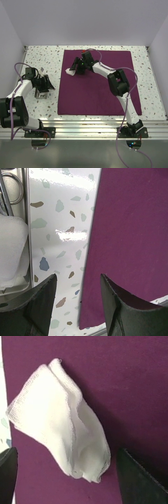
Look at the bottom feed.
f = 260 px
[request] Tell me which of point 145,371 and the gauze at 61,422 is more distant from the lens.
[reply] The farther one is the gauze at 61,422.
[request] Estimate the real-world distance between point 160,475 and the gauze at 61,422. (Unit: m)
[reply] Roughly 0.069m.
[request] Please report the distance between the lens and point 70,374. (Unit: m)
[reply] Approximately 0.158m.
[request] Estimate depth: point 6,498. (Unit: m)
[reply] 0.122m.
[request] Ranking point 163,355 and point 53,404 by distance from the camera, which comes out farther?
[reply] Point 53,404, I'd say.
